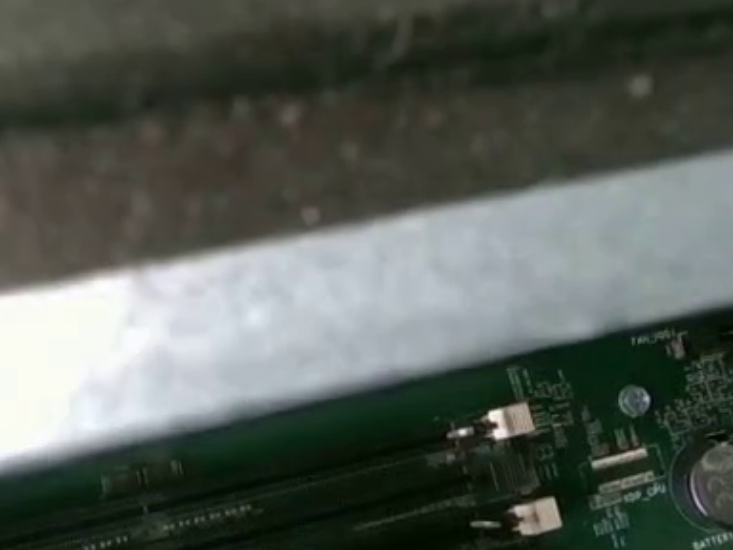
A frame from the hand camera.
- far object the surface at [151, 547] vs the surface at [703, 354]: The surface at [703, 354].
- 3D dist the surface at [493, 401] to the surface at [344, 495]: 4.3 cm.
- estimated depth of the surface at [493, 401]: 18.2 cm.
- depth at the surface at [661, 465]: 18.8 cm.
